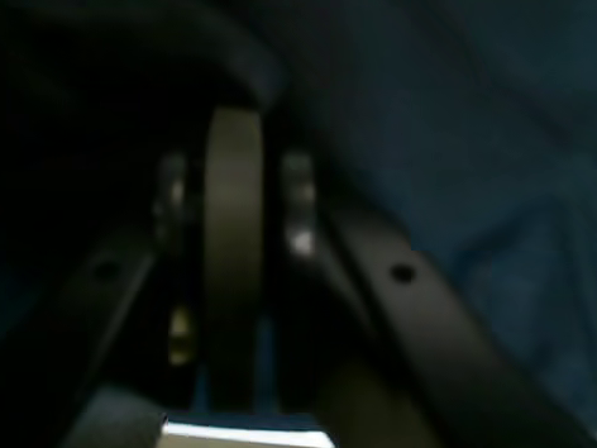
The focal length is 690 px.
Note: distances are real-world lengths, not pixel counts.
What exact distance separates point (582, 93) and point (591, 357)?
0.228 feet

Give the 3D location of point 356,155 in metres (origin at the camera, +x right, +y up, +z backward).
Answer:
(0.012, 0.015, -0.149)

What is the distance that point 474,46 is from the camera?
14.7cm

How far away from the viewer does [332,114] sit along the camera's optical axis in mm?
144

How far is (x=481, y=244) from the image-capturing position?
167 mm

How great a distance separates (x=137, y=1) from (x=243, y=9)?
1.9 centimetres

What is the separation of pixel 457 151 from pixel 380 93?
24 mm

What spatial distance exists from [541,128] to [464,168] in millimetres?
19

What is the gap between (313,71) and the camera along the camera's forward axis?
0.449ft

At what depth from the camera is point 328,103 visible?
0.466 ft

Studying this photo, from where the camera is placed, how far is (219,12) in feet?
0.410

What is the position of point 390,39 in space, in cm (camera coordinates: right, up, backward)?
(1.8, 3.7, -14.1)

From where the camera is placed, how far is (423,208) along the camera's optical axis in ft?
0.523

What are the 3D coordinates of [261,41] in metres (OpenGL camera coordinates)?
(-0.007, 0.034, -0.129)

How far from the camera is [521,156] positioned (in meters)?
0.161

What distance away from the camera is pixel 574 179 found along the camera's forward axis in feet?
0.547
